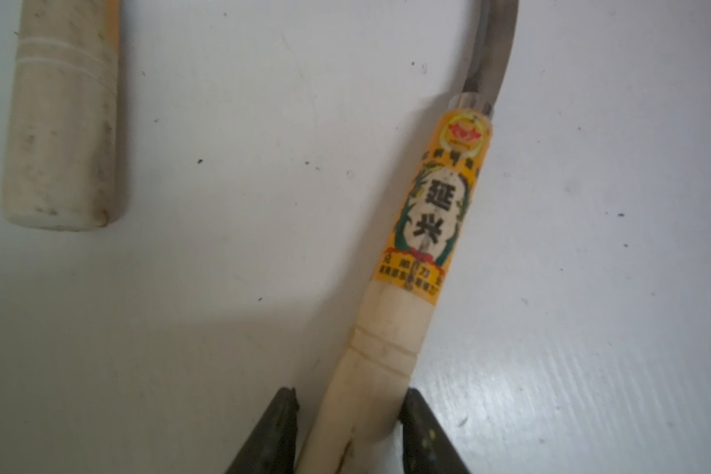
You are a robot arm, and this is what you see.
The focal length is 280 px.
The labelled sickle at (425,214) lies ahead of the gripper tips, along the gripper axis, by 2 centimeters.
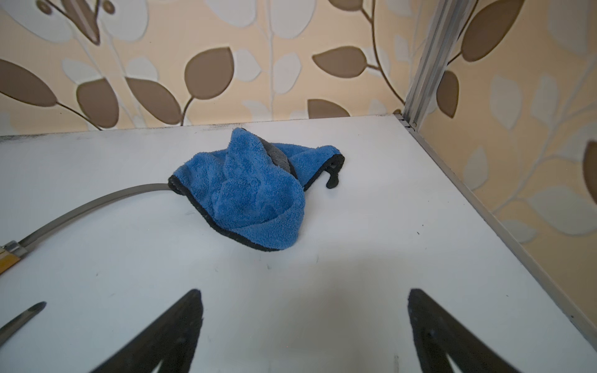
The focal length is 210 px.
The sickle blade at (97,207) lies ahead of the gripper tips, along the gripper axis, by 17 centimeters.
